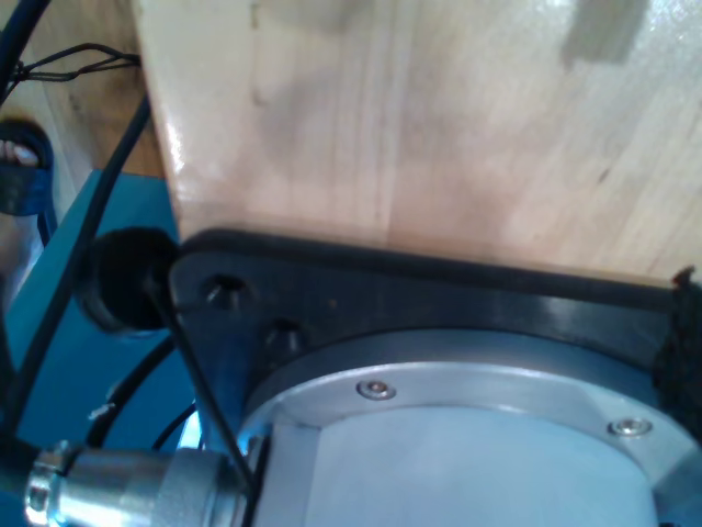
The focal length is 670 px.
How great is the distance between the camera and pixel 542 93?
4.27 inches

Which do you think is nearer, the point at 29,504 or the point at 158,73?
the point at 158,73

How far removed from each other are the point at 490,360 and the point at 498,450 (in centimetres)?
1.8

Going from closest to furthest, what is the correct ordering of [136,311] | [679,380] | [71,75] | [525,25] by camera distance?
[525,25]
[679,380]
[136,311]
[71,75]

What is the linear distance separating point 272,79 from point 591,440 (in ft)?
0.32

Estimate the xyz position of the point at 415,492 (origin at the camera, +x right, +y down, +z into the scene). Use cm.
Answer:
(1.3, 4.3, 12.9)

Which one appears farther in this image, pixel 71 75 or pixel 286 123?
pixel 71 75

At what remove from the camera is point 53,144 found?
112.0cm

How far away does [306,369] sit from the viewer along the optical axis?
5.59 inches

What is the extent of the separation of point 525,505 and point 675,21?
0.09 meters

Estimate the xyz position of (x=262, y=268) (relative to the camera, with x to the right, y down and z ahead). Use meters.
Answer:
(-0.018, 0.000, 0.139)

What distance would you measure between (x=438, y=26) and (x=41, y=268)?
3.288 ft

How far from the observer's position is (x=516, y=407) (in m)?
0.14

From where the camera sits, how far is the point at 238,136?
4.89 inches

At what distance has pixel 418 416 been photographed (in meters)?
0.14

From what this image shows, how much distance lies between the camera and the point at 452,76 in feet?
0.36

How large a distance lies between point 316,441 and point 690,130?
3.79 inches

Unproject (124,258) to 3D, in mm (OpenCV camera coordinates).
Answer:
(-51, -2, 153)

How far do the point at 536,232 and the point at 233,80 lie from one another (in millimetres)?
63

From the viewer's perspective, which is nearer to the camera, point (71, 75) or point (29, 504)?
point (29, 504)

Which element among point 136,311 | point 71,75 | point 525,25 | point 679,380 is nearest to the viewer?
point 525,25

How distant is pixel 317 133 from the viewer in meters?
0.12

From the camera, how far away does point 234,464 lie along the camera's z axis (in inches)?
6.05
